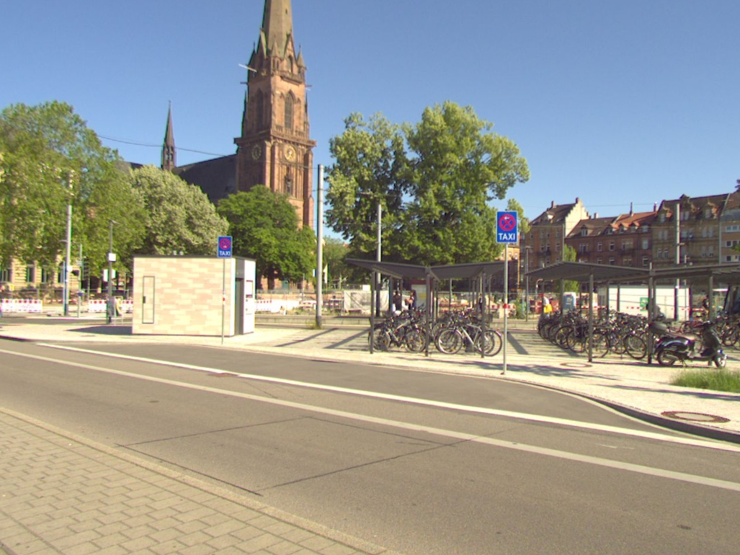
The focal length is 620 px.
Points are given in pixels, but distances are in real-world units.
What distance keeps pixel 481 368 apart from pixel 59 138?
6197 centimetres

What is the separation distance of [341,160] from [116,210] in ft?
80.0

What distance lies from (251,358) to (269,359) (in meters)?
0.52

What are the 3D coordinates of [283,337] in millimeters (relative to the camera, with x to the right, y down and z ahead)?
(-3352, 2255, 24075)

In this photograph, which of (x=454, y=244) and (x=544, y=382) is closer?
(x=544, y=382)

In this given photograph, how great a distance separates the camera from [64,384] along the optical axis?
10.5 meters

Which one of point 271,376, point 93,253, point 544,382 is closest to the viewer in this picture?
point 544,382

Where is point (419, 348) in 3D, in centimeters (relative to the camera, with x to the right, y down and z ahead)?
(137, 192, 1718)

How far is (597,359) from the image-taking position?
16.8 meters

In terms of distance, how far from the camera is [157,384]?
10.7 meters

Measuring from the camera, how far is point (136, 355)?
16.3 m

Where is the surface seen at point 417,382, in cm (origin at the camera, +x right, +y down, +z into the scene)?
(87, 185, 1123)

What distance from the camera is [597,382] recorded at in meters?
11.5

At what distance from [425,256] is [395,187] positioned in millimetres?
9898

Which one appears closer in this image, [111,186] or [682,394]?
[682,394]

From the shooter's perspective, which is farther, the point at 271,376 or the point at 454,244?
the point at 454,244

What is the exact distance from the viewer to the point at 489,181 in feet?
189

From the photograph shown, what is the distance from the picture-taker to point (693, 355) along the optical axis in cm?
1489

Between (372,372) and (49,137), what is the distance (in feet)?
204

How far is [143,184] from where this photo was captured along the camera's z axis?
7299 centimetres

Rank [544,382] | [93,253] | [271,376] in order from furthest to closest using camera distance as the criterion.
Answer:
[93,253], [271,376], [544,382]

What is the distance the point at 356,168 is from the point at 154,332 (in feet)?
145

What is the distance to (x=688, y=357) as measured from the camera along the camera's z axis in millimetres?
14986
